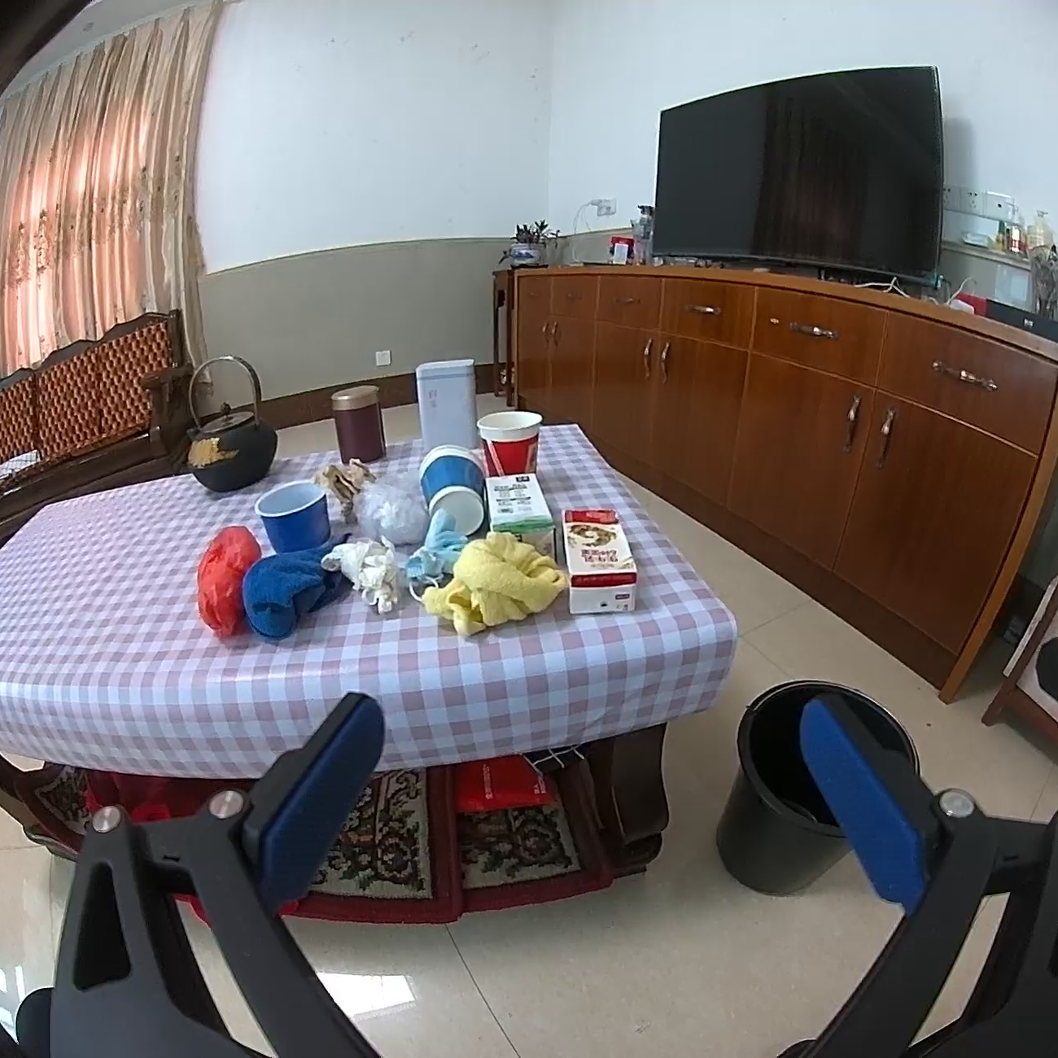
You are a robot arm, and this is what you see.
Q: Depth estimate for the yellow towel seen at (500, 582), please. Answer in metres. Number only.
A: 0.328
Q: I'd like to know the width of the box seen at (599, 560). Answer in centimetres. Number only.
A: 5.1
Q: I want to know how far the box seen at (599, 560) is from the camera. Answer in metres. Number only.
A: 0.372
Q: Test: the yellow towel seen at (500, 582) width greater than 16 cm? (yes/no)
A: no
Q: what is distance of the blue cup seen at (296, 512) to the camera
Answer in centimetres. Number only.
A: 41.1
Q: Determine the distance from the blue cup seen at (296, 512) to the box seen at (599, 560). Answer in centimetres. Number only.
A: 28.9
